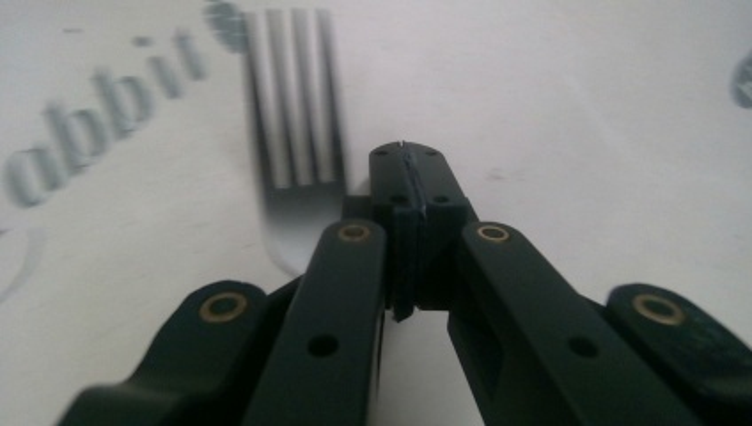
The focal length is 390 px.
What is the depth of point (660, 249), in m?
0.13
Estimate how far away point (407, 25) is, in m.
0.11
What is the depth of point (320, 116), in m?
0.11
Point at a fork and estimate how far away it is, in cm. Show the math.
Position in the image: (302, 205)
Edges: (250, 146), (340, 136)
Span in pixels = √((340 − 250)² + (146 − 136)²) = 91 px
Actual span ≈ 2.4 cm
Depth = focal length × actual span / span in pixels = 390 × 2.4 / 91 = 10.3 cm
